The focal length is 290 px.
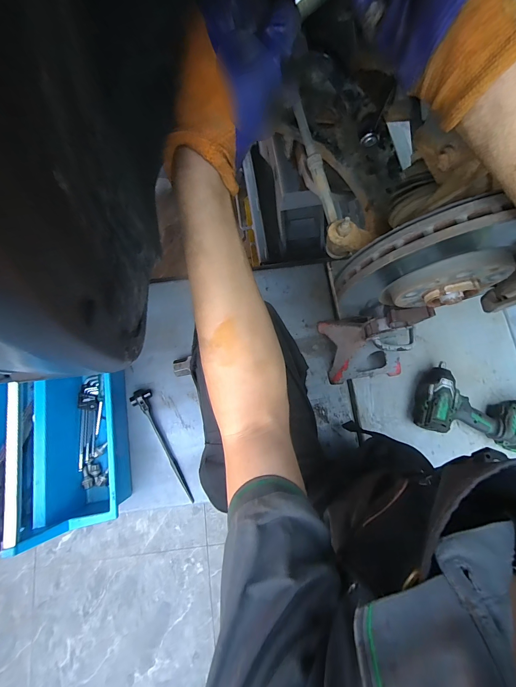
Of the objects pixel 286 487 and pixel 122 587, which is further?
pixel 122 587

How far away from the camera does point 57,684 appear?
46.54 inches

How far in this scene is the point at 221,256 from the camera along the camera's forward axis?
24.6 cm

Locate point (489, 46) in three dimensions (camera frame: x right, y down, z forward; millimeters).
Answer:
(150, -192, 190)

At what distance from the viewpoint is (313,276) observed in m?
0.848

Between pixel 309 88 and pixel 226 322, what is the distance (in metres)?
0.501

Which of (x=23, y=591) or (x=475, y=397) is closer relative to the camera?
(x=475, y=397)

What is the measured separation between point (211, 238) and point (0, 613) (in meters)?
1.822

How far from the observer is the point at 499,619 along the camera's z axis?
14.6 centimetres

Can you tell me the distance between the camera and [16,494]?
0.534 meters

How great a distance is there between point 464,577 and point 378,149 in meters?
0.608

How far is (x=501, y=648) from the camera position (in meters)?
0.136

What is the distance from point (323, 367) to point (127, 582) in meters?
1.318

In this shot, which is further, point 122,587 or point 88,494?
point 122,587

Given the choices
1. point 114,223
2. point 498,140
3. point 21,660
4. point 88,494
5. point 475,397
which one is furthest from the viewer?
point 21,660

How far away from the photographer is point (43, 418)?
61.4cm

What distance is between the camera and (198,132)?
0.208 m

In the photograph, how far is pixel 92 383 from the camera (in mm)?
765

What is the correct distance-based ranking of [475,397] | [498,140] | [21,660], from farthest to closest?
[21,660], [475,397], [498,140]

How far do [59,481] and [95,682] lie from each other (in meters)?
1.277

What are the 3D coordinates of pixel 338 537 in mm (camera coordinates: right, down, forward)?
(100, 242, 365)

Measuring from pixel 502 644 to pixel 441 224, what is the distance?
31.7cm

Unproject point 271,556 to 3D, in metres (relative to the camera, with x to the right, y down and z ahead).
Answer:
(0.009, 0.152, 0.209)
